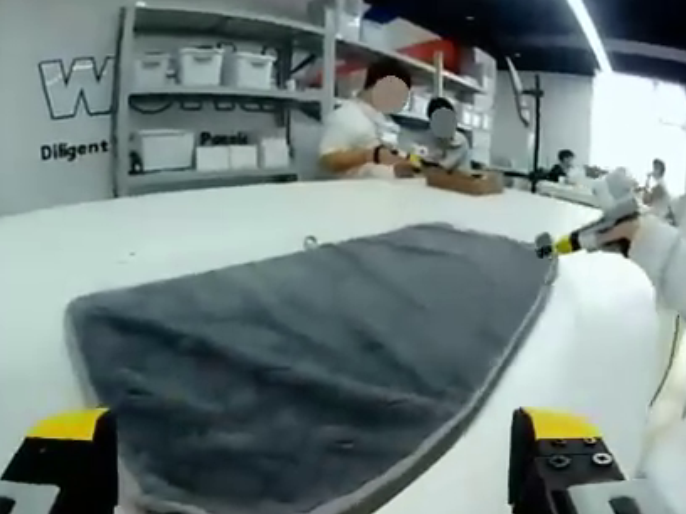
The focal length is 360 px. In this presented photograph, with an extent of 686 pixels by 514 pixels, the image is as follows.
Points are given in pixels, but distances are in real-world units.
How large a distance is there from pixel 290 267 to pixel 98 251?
32.0 centimetres

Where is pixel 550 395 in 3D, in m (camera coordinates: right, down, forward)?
(0.162, 0.104, 0.226)

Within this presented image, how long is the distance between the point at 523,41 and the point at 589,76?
135.4cm

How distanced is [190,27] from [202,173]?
118.9 centimetres

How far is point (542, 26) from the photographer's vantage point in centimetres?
342.6

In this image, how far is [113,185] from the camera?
7.227 ft

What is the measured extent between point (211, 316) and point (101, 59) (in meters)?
2.670

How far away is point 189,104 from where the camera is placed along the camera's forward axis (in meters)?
2.439

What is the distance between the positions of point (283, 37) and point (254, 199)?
231.2 centimetres

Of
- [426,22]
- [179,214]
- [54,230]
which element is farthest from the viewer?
[426,22]

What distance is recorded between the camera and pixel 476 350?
280 mm

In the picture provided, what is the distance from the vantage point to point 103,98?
1955 mm

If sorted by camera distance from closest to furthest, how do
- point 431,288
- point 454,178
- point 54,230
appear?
point 431,288 < point 54,230 < point 454,178

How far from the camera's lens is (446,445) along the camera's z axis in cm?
18.5

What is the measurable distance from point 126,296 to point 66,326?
0.253 ft

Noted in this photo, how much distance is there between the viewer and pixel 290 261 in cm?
45.6

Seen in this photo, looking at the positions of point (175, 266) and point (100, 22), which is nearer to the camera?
point (175, 266)

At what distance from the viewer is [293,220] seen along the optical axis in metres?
0.712

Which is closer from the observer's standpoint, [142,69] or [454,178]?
[454,178]

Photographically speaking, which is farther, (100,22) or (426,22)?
(426,22)

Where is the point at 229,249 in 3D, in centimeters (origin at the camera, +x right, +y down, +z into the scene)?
(-16.7, -1.1, 50.8)

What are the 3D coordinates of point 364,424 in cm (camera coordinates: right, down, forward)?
(1.4, 9.8, 19.3)

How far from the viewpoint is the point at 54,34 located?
1.505 m
